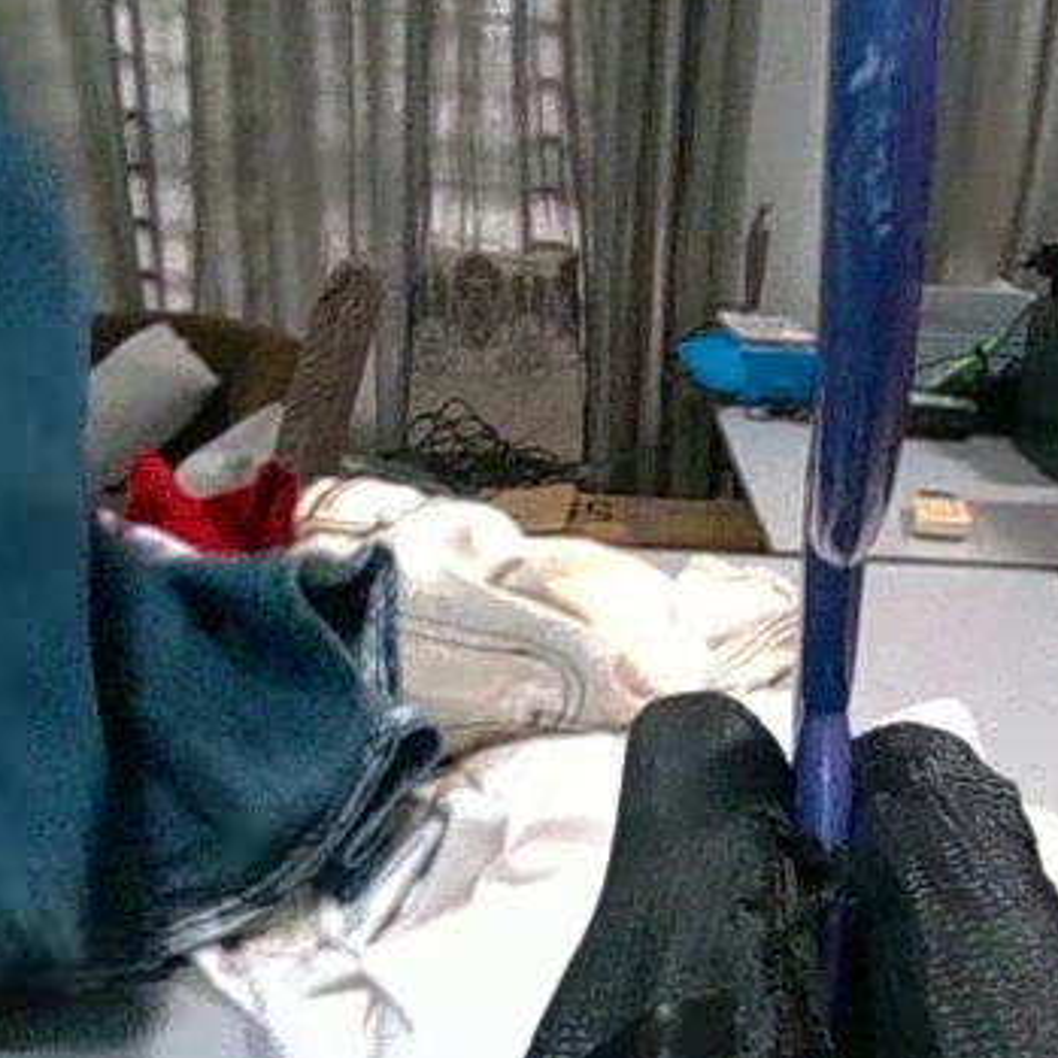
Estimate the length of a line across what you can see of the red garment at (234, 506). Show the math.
True span ≈ 6.9 cm
Opposite edges: (129, 501), (295, 510)
Span in the image = √((295 − 129)² + (510 − 501)²) = 166 px
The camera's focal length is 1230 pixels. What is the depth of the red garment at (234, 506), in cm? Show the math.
Distance from the camera = focal length × true span ÷ span in the image = 1230 × 6.9 ÷ 166 = 51.1 cm
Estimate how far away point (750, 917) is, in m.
0.068
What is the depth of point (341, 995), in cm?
35.6
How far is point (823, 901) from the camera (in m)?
0.080
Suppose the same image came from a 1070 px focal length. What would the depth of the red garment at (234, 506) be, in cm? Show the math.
Distance from the camera = focal length × true span ÷ span in the image = 1070 × 6.9 ÷ 166 = 44.5 cm
